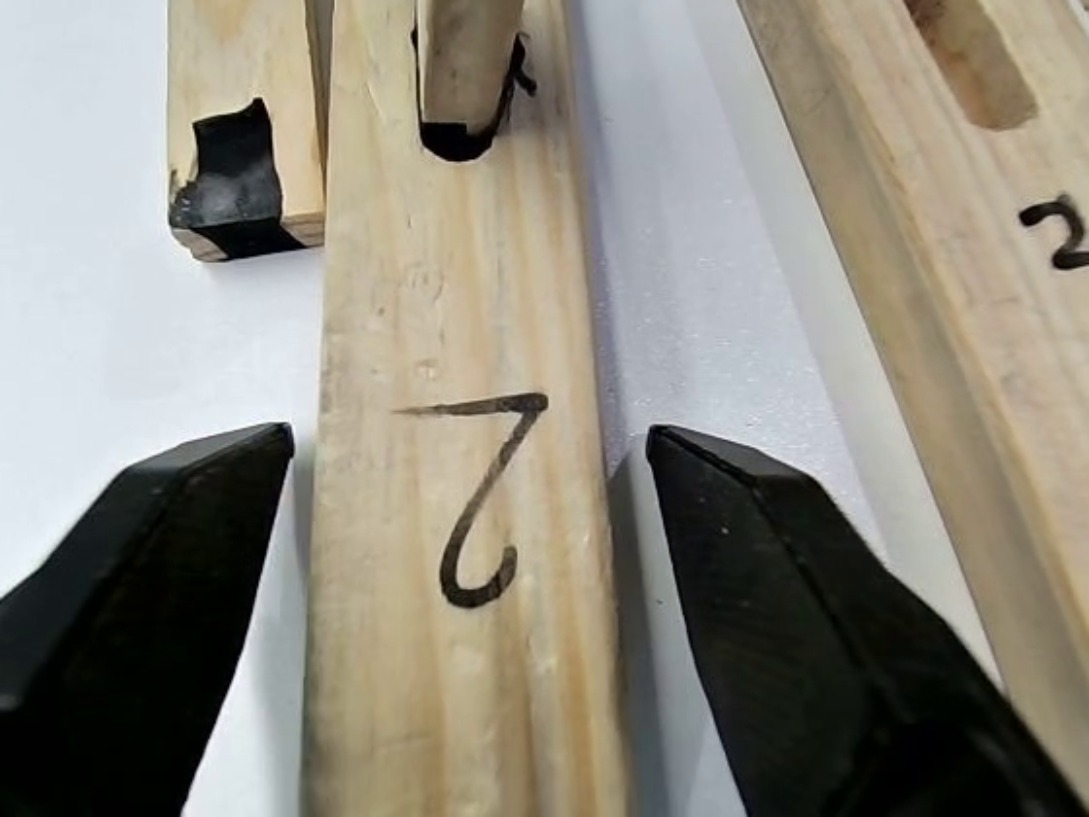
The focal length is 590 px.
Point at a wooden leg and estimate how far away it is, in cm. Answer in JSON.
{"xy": [442, 310], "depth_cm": 8.8}
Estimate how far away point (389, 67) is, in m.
0.107
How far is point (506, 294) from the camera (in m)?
0.089
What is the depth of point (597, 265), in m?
0.117
